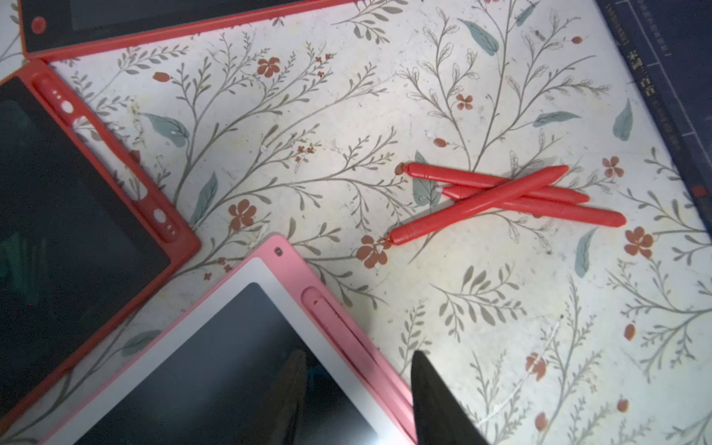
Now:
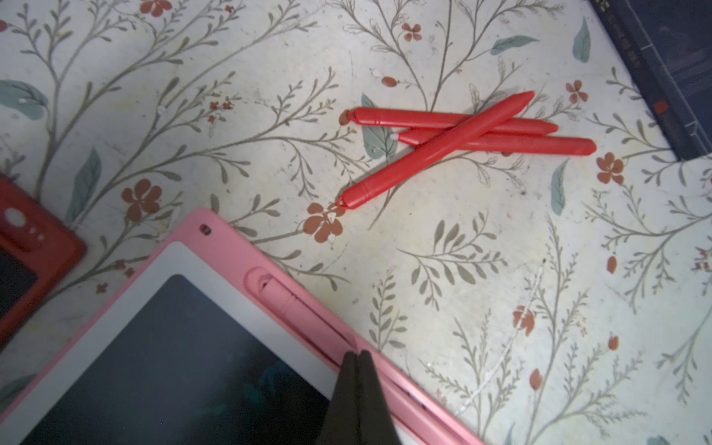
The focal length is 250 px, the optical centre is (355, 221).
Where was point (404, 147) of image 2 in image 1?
[446, 199]
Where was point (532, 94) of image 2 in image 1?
[567, 167]
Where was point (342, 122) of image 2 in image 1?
[397, 173]
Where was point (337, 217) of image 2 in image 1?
[384, 249]
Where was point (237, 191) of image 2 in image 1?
[310, 217]
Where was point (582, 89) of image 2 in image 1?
[618, 165]
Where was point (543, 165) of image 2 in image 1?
[571, 230]
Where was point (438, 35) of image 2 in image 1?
[487, 106]
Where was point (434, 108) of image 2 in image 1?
[476, 169]
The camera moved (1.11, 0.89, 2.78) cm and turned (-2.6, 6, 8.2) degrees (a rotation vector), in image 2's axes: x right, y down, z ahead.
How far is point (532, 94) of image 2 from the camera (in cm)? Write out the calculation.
Same point in image 1: (567, 167)
Lens distortion: small, but non-square pixels can throw off triangulation
Depth by eye ~ 12.7 cm
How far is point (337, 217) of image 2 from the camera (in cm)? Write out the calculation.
Same point in image 1: (384, 249)
Lens distortion: small
Corrected for the turn = (384, 249) rotated by (2.6, -6, -8.2) degrees = (361, 235)
Shift in x = 361 - 337 = 24 px
Pixels from centre = 361 - 355 = 6 px
Depth = (focal length * move right - pixels from centre * move ahead) / shift = (250 * 1.11 - 6 * 2.78) / 24 = (277.5 - 16.68) / 24 = 260.82 / 24 = 10.9 cm
